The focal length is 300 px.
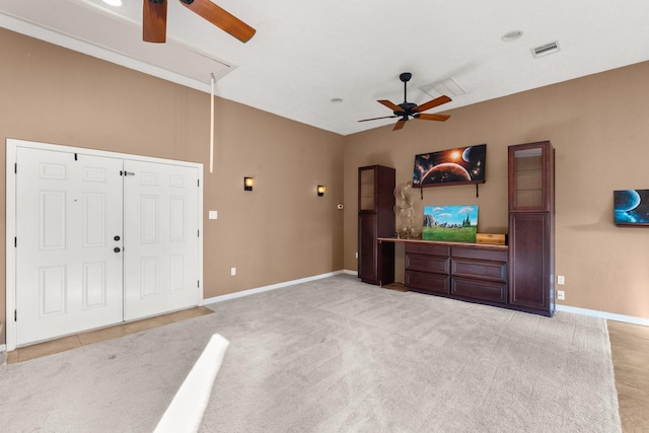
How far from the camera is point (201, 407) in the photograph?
212 centimetres

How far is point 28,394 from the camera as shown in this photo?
2273 millimetres

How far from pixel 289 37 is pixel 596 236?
15.2 ft

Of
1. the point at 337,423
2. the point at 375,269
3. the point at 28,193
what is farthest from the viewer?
the point at 375,269

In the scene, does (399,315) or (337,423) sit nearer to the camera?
(337,423)

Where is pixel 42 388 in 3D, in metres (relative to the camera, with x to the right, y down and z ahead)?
(-2.24, 1.37, 2.36)

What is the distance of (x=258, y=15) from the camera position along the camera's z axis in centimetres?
288

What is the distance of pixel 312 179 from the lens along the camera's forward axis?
628 centimetres

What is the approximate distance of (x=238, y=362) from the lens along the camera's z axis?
2744mm

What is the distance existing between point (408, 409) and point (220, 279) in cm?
354

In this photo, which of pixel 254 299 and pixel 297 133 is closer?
pixel 254 299

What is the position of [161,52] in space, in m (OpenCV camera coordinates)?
(-1.89, -1.91, 3.45)

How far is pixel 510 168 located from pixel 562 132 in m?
0.88

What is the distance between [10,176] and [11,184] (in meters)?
0.07

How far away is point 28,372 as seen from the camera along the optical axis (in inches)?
103

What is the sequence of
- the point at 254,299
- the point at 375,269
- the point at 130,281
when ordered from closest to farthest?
the point at 130,281, the point at 254,299, the point at 375,269

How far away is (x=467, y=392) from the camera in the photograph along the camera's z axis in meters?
2.27

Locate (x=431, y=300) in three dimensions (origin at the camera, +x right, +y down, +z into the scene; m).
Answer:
(1.70, 1.34, 4.73)

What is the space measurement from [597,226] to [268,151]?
5.08 metres

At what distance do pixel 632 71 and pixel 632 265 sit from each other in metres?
2.44

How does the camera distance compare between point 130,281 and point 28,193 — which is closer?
point 28,193

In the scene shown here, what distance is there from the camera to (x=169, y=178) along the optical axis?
4238 mm

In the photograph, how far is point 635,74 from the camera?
3727 mm
